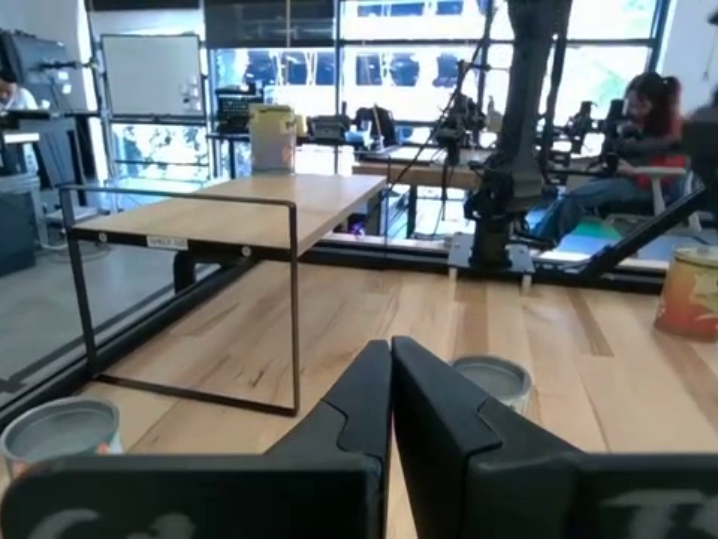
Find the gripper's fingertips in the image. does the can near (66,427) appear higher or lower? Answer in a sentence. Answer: The can near (66,427) is lower in the image.
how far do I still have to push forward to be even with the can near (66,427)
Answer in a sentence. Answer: Depth-wise, along the approach, the can near (66,427) lies in front of the fingers by 167 millimeters.
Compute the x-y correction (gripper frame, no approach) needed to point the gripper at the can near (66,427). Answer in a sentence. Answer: Move the gripper 193 millimeters to the left and 147 millimeters down.
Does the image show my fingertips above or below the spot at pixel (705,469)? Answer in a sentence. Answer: In the image, the fingertips are above the spot at pixel (705,469).
